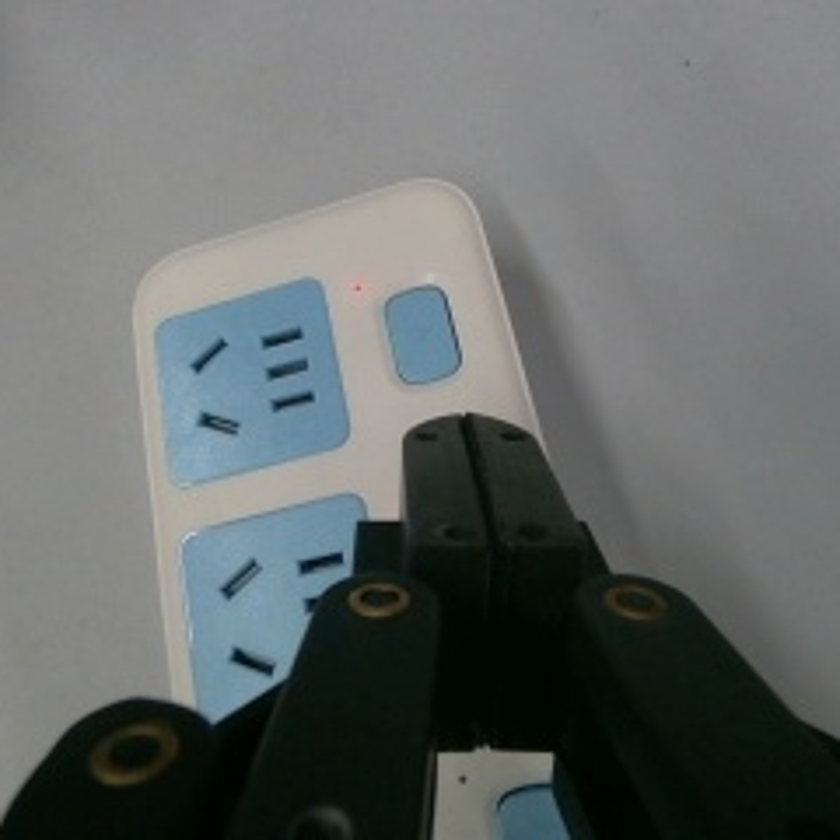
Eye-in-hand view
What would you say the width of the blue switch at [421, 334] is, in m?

About 0.012m.

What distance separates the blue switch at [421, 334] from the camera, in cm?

I'd estimate 13.5cm.

